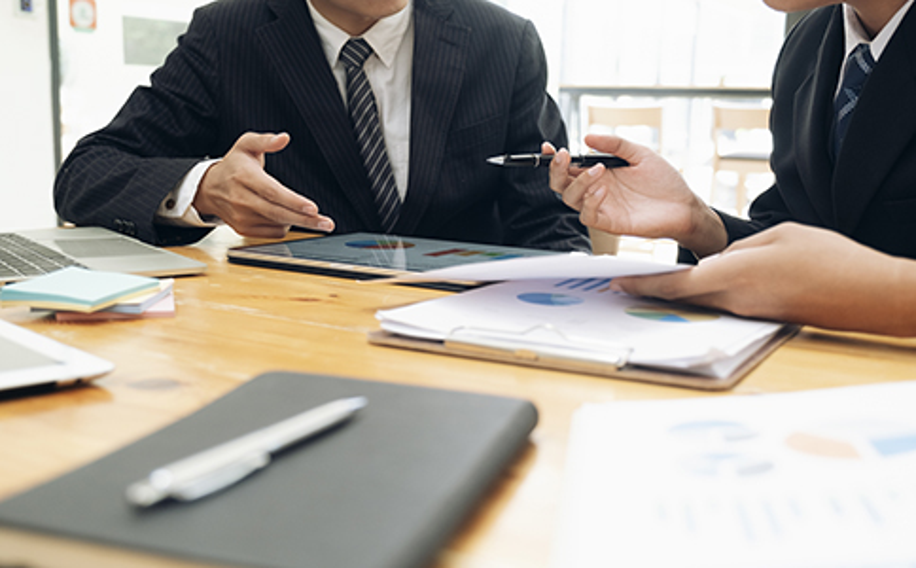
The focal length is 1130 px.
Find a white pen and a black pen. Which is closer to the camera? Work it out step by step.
White pen: pixel (237, 457), depth ≈ 54.3 cm
Black pen: pixel (549, 158), depth ≈ 100.4 cm
Compare the depths: 54.3 < 100.4
Answer: white pen
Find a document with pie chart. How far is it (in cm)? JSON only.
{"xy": [589, 324], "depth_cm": 76.8}
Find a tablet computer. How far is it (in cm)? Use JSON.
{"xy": [375, 256], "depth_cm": 99.0}
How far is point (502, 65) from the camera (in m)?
1.35
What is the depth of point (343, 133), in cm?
124.7
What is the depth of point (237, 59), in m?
1.29
